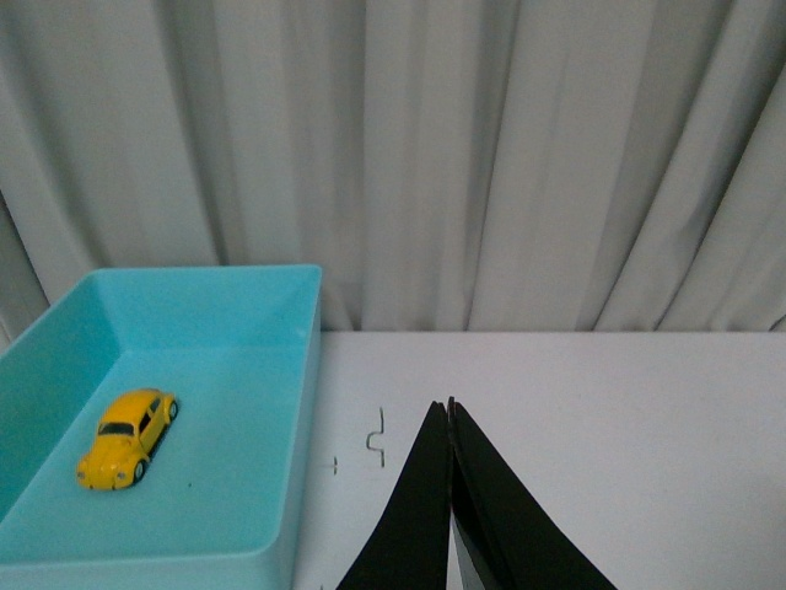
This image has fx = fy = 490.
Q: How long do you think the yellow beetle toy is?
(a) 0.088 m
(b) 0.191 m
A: (a)
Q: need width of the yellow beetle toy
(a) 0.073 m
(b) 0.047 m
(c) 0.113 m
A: (b)
